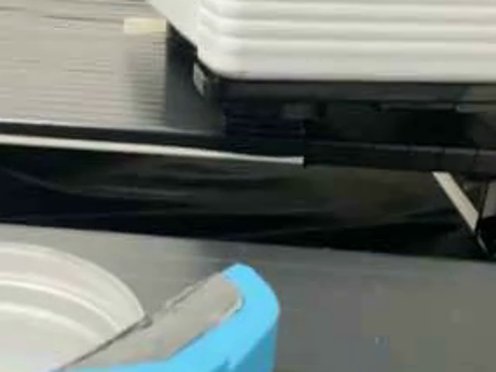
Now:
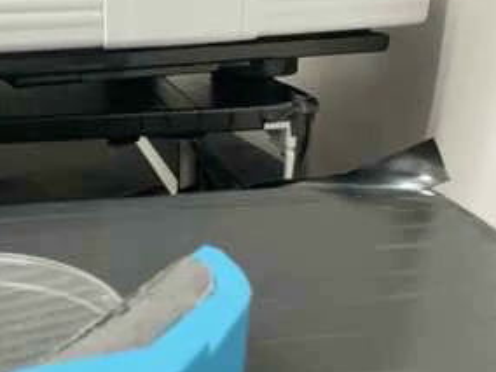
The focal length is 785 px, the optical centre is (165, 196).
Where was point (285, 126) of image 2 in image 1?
out of view
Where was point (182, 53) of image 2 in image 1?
out of view
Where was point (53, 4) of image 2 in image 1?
[462, 34]
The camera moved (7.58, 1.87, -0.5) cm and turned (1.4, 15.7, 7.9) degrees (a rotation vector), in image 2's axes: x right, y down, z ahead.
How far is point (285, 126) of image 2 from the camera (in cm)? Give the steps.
Same point in image 1: out of view, so can't triangulate
Depth by eye ≈ 48.1 cm
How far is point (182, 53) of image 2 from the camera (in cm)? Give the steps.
Same point in image 1: out of view, so can't triangulate
Depth by eye ≈ 43.8 cm
